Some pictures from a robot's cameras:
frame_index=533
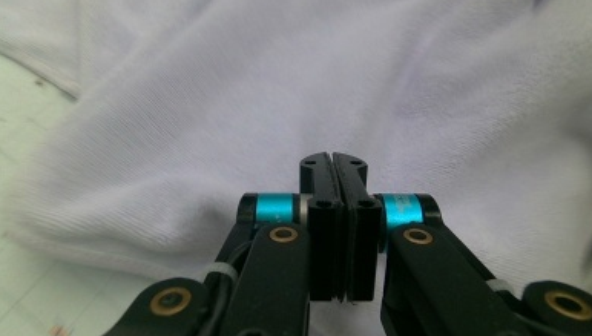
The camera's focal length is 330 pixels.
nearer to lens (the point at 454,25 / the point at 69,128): the point at 69,128
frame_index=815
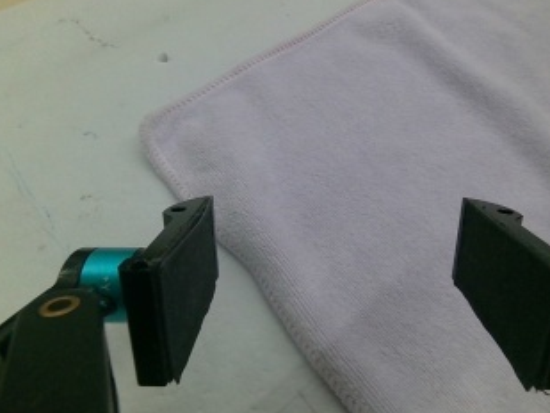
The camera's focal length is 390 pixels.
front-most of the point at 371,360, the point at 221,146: the point at 371,360
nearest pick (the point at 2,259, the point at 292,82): the point at 2,259
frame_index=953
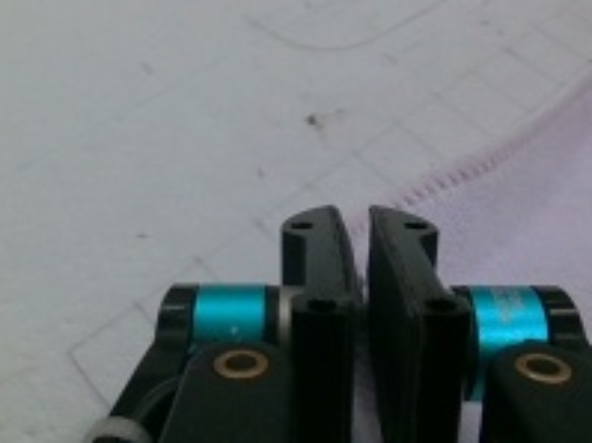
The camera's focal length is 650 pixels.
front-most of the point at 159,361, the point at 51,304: the point at 159,361
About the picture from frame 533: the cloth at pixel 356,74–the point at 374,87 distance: 0.6 inches
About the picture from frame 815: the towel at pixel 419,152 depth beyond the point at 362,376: 1.8 inches
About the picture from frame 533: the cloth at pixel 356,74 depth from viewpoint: 7.4 inches
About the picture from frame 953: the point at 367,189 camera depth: 7.4 inches
